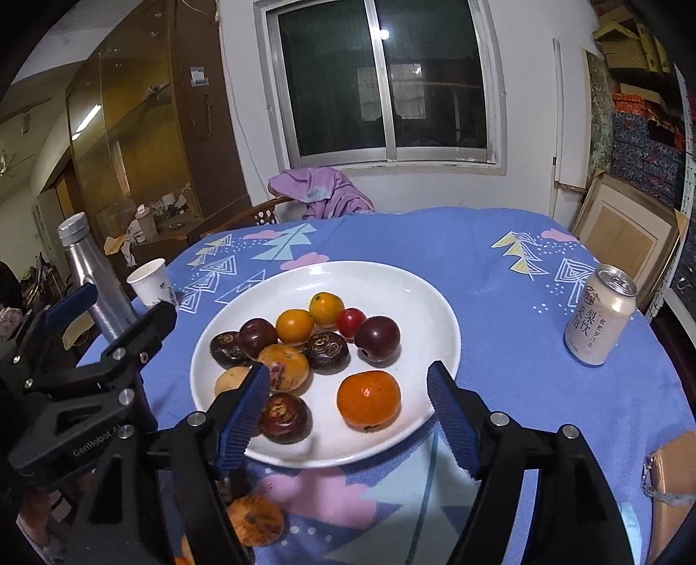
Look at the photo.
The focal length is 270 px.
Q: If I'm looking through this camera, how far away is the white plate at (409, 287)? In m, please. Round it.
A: 0.29 m
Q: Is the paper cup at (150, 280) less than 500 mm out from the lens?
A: yep
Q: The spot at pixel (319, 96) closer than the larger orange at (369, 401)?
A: nope
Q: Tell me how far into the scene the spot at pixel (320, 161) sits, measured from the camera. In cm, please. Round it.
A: 136 cm
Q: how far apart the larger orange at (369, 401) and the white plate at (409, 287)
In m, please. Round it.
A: 0.16 m
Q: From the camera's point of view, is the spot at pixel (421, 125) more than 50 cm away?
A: yep
